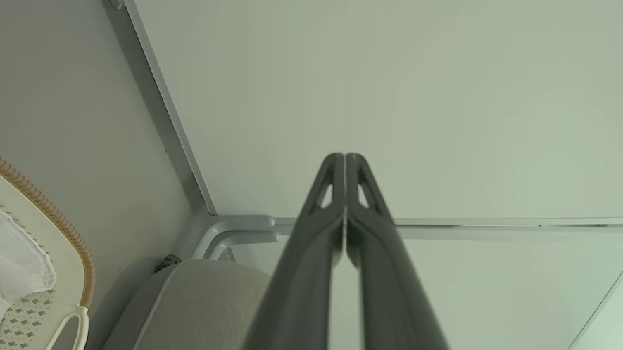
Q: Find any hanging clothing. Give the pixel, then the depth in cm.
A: I don't see the hanging clothing anywhere in the frame.
Q: Calculate the distance from the pale wall panel at pixel column 446, row 43 to pixel column 153, row 214. Roughly is fine. Use a full sentence.
A: In the real scene, the pale wall panel at pixel column 446, row 43 and pixel column 153, row 214 are separated by 73 cm, point to point.
